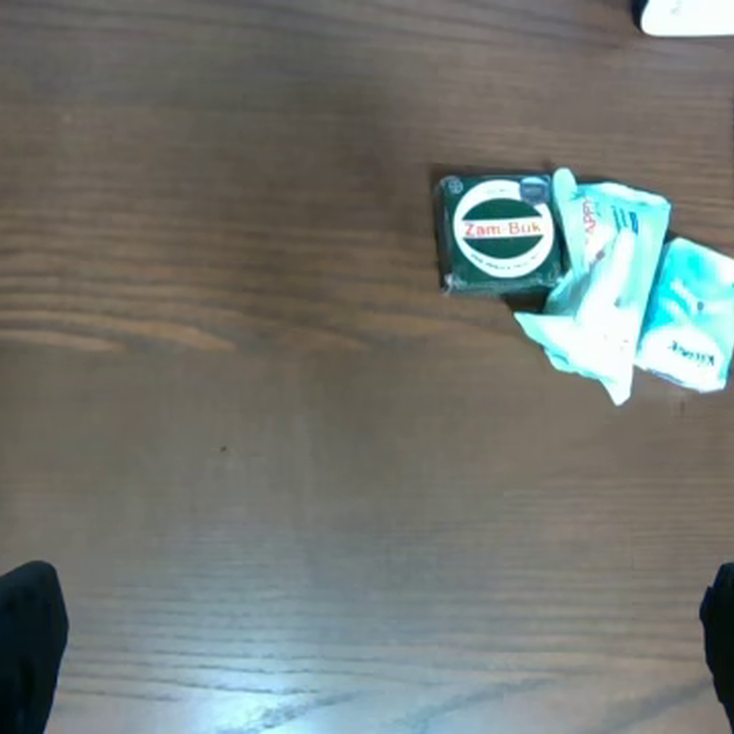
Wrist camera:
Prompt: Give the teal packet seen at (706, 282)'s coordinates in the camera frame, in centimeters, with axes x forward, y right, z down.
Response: (36.4, 18.1, -4.8)

